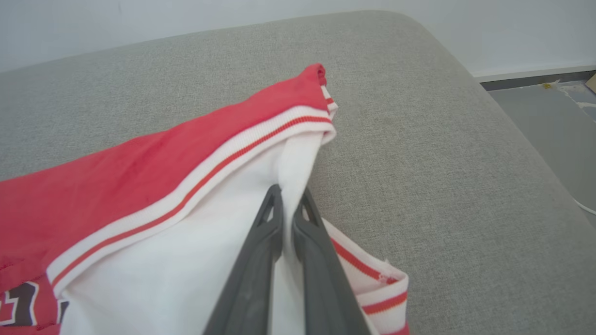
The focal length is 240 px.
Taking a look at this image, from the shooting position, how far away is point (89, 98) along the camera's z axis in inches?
10.16

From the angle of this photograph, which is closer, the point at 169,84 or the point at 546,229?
the point at 546,229

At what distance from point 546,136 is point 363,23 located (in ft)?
2.141

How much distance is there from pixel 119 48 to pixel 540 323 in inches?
20.53

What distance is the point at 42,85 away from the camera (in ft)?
0.952

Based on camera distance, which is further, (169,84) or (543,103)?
(543,103)

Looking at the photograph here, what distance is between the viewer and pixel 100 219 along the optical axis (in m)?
0.163

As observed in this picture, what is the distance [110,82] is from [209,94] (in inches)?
5.24

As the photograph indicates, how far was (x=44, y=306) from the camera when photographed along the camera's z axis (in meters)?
0.141

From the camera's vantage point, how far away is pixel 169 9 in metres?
0.446

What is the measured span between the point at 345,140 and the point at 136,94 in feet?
0.742

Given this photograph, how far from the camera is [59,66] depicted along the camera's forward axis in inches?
12.64

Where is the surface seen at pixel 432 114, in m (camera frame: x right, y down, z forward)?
(0.127, -0.050, 0.226)

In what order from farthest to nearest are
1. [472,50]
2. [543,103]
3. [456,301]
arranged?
[543,103]
[472,50]
[456,301]

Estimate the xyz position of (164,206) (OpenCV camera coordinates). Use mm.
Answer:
(-90, 26, 157)

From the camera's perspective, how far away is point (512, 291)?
139 millimetres

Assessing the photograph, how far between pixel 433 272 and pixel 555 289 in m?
0.078

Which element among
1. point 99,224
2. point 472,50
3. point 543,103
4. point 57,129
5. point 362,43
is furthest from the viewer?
point 543,103

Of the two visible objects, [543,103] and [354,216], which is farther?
[543,103]

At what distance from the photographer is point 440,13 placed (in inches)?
20.42

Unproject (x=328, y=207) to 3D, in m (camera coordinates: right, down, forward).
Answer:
(0.023, 0.030, 0.173)

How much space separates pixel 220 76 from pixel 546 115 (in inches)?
35.12

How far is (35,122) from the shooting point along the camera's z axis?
240mm
